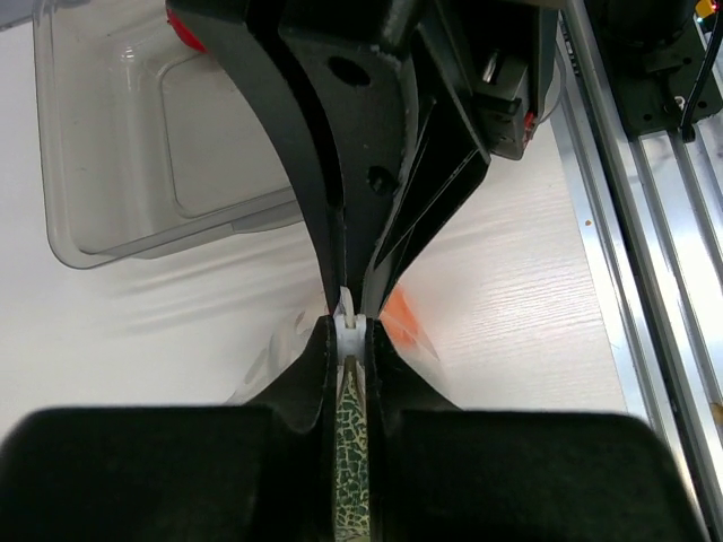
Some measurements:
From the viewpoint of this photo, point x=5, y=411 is four hundred forty-nine millimetres away.
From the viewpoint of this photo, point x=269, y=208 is three hundred twenty-two millimetres away.
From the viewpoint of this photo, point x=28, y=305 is four hundred sixty-seven millimetres away.
